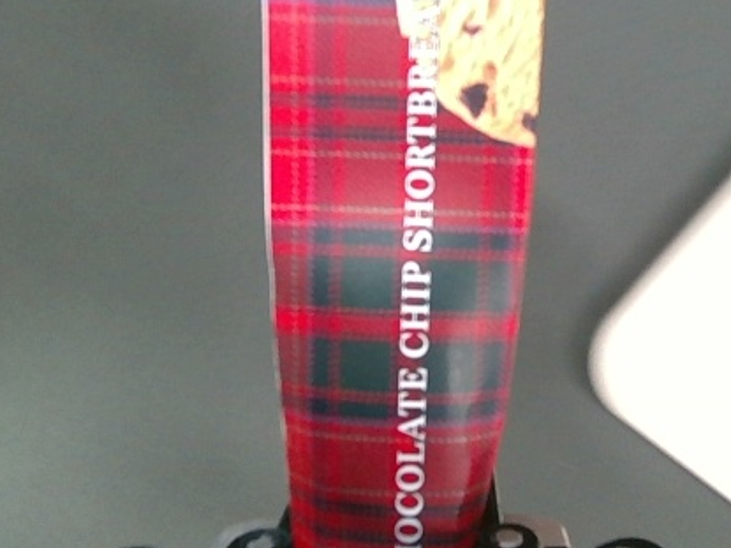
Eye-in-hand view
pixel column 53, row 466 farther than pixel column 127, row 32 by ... 0.061 m
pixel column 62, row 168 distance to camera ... 0.317 m
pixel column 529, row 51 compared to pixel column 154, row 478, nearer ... pixel column 529, row 51
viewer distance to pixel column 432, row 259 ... 0.095 m
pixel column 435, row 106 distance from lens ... 0.089 m
